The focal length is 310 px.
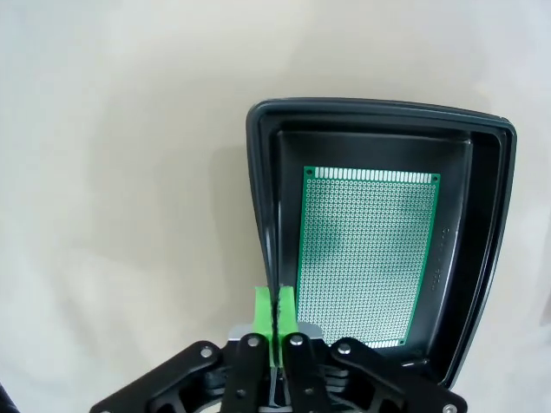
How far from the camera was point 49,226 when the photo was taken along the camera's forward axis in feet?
0.55

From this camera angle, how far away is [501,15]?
5.45 inches

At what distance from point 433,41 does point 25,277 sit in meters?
0.31

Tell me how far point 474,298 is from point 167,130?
0.665ft

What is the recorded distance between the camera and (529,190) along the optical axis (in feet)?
0.56

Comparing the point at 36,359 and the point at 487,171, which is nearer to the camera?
the point at 487,171

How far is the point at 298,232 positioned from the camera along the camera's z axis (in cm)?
17.0

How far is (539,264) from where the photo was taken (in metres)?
0.18

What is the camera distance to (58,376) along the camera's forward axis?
20.1 centimetres

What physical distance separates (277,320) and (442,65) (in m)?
0.16

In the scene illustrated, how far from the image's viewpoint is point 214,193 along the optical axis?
0.17 m

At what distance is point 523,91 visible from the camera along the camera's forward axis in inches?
5.98

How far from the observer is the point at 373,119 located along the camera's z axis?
0.420 ft

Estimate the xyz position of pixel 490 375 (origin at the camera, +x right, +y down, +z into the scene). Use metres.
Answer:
(0.205, 0.160, 0.215)

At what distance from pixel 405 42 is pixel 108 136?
0.568 ft

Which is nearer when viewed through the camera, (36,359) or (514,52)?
(514,52)

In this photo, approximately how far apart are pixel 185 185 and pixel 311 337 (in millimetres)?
102

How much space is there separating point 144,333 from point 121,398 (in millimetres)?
130

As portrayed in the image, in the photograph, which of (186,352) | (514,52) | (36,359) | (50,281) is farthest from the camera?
(36,359)

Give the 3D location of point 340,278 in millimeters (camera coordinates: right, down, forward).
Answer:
(38, 42, 179)

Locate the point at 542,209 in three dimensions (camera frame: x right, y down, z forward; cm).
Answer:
(20.1, 0.2, 17.4)

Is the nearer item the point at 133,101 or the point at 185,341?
the point at 133,101

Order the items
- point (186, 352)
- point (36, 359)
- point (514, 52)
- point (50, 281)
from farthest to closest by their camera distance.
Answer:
point (36, 359) > point (50, 281) > point (514, 52) > point (186, 352)
